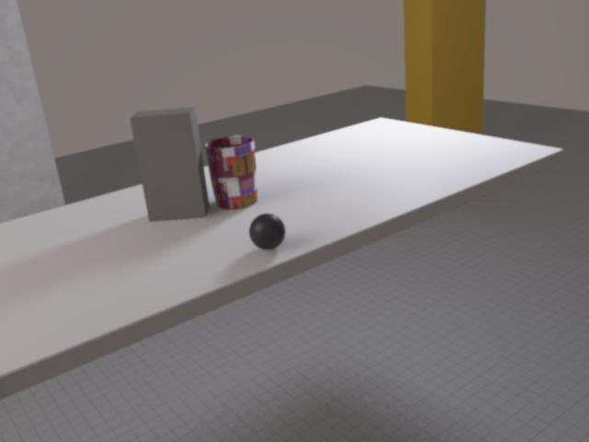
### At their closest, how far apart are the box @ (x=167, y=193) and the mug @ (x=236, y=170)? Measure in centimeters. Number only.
0.8

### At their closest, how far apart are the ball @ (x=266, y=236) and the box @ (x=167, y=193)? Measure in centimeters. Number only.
17.0

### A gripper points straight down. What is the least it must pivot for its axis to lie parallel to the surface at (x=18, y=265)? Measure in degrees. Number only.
90

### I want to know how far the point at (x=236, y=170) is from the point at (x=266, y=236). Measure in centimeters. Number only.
22.3

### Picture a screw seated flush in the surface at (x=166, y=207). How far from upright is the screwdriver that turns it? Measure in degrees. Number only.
90

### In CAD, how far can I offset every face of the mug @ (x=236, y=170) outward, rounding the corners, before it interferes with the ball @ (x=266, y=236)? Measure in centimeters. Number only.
16.6

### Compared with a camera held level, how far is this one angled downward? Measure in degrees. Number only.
22

